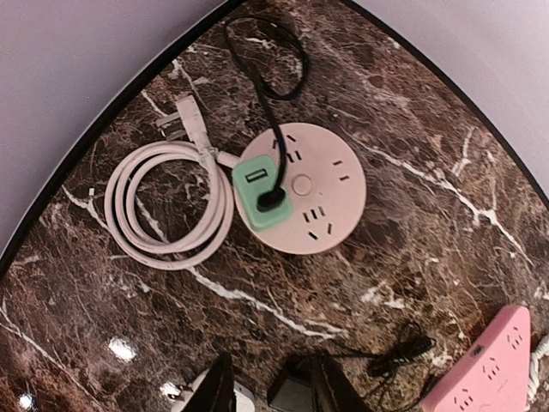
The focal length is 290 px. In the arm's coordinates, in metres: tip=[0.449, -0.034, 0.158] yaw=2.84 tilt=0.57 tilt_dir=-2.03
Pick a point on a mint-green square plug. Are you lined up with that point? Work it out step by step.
Mint-green square plug: pixel (254, 176)
Where the gripper would land: (255, 298)
Offset right in the picture ≈ -0.004 m
Offset up in the picture ≈ 0.083 m
Picture right, in the arm's axes = (cos(yaw), sin(yaw)) = (cos(2.84), sin(2.84)) = (-0.955, 0.297)
Picture up, in the arm's axes = (-sin(yaw), cos(yaw)) = (-0.297, -0.955)
Move = offset right * picture right + offset up * picture up = -0.004 * (-0.955, 0.297) + 0.083 * (-0.297, -0.955) = (-0.021, -0.080) m
Target = tip + move = (0.449, -0.034) + (-0.021, -0.080) = (0.428, -0.114) m
Distance to move = sqrt((-0.021)^2 + (-0.080)^2) = 0.083 m
Lined up (within 0.02 m)? 0.083 >= 0.02, so no
